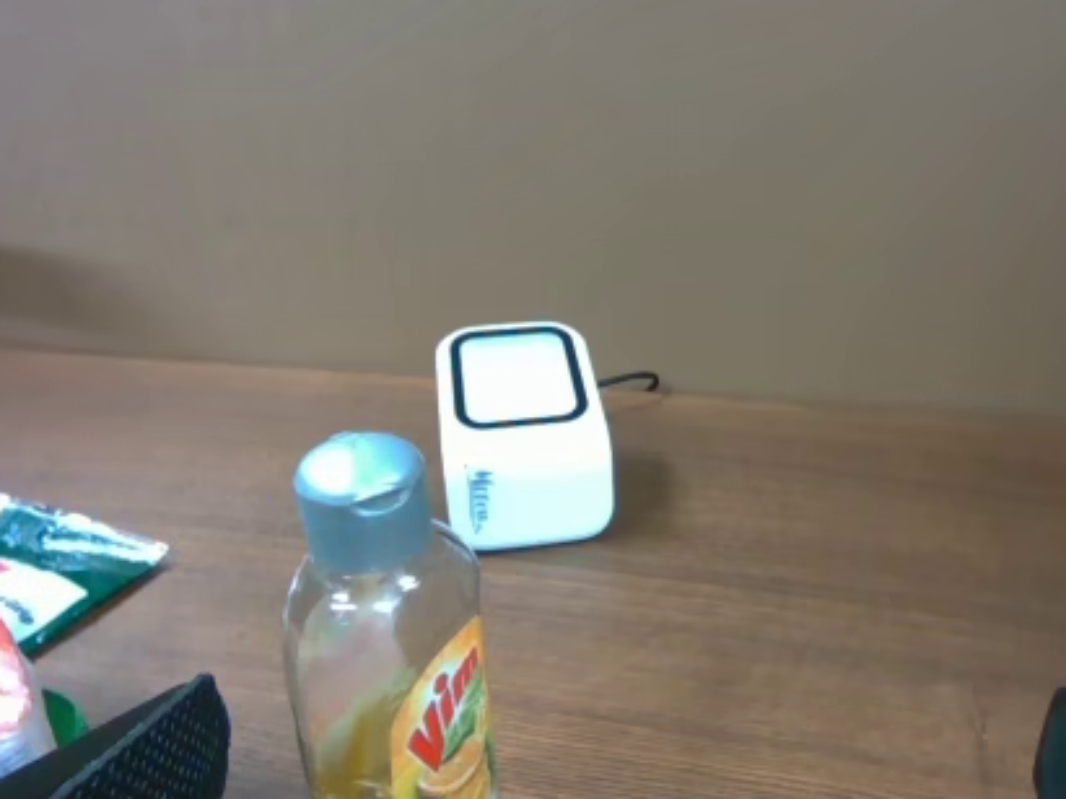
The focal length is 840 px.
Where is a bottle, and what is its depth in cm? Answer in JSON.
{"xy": [385, 644], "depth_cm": 20.7}
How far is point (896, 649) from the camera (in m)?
0.380
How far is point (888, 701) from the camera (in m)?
0.352
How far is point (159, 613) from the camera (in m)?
0.407
